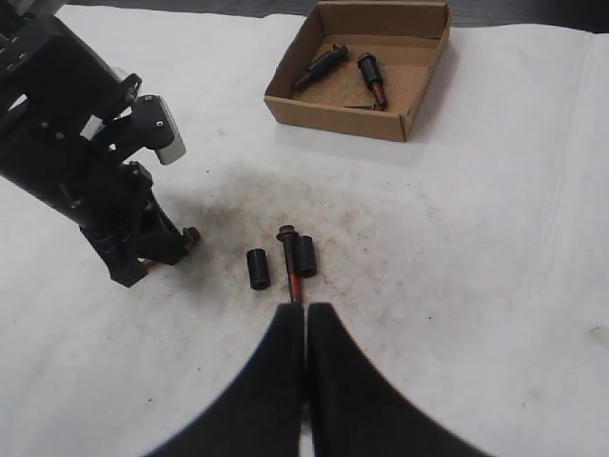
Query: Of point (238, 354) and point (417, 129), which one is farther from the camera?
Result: point (417, 129)
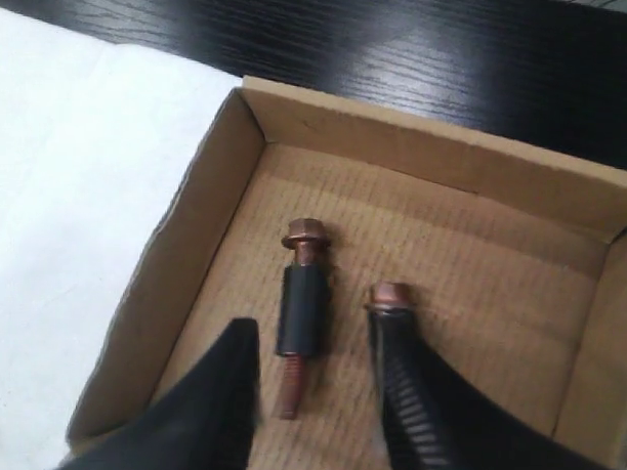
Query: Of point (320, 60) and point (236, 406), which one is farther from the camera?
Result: point (320, 60)
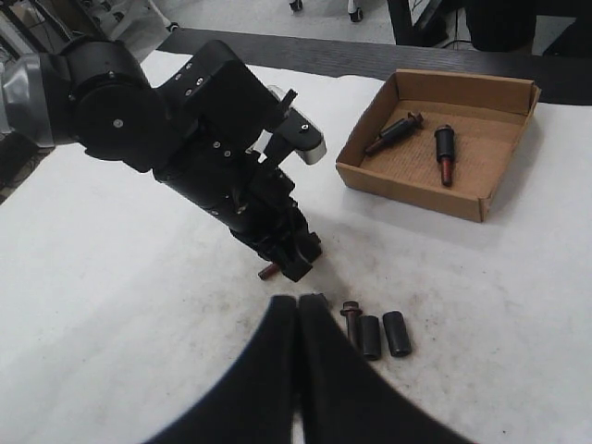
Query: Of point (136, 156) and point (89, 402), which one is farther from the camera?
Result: point (89, 402)
